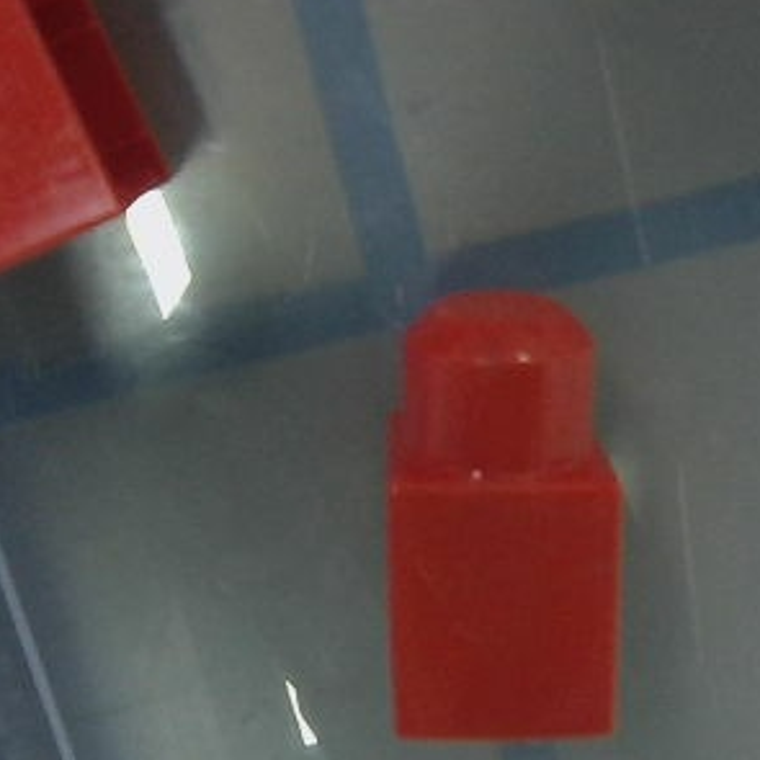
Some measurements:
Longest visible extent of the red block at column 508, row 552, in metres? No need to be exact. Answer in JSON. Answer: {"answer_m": 0.06}
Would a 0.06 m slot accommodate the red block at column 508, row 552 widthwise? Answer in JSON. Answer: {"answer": true}
